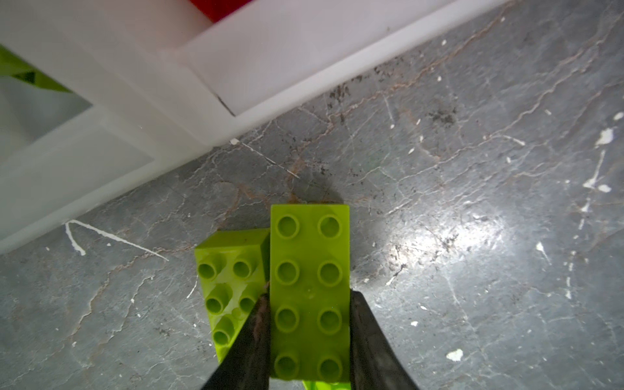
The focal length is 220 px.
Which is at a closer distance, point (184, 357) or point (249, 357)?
point (249, 357)

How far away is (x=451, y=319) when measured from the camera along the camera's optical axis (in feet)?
0.36

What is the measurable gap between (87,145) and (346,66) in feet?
0.27

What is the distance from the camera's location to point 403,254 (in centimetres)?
10.7

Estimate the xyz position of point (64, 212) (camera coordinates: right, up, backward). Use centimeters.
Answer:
(-9.9, -1.1, -8.8)

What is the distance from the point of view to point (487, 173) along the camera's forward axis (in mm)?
95

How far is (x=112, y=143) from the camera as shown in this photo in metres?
0.07

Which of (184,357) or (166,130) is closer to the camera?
(166,130)

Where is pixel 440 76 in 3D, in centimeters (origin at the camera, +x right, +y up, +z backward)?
(5.3, 4.2, -9.0)

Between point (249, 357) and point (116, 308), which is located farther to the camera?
point (116, 308)

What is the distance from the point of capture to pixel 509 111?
90 millimetres

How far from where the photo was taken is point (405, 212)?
0.10 metres

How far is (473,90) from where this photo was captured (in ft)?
0.29

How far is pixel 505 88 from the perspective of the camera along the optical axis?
8.8 centimetres

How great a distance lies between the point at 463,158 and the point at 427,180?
0.02m

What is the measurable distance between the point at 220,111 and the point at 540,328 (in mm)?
167

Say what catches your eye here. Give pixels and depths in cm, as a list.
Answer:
- long green brick (309, 263): 8.4 cm
- floor (473, 236): 10.1 cm
